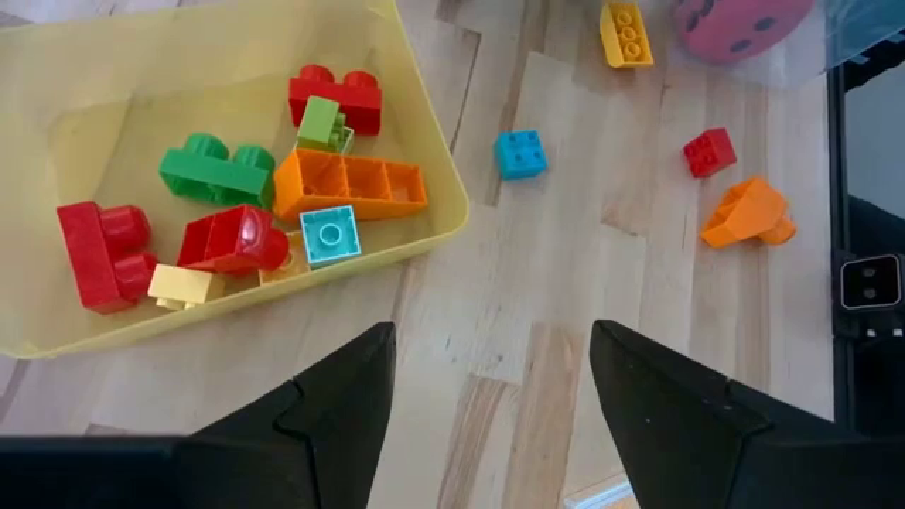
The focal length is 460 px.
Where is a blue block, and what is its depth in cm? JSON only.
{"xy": [519, 156], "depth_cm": 35.6}
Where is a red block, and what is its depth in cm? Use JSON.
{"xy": [105, 233], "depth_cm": 27.6}
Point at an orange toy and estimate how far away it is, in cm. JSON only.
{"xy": [750, 217], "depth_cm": 37.4}
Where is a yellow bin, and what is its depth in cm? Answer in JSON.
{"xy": [118, 84], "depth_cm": 31.8}
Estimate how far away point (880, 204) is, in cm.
43.7
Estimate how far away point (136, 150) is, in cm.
31.7
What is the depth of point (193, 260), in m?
0.278
